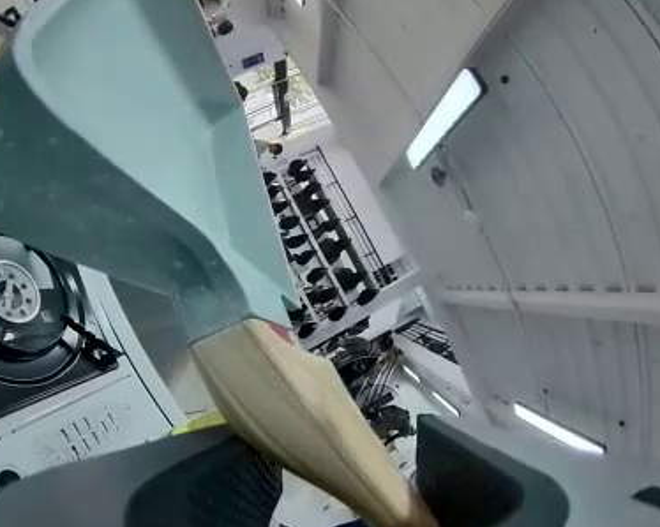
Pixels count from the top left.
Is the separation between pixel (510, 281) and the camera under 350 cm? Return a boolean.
true
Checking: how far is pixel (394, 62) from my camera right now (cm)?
Seen from the camera, pixel (394, 62) lies at a depth of 235.7 cm.
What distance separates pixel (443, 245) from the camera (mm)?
The z-distance from the camera to pixel (443, 245) is 3328 mm.
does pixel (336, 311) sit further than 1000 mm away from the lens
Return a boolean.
true
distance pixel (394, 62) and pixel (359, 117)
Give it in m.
The Euclidean distance from pixel (394, 62) to pixel (359, 117) measures 1.310 m.
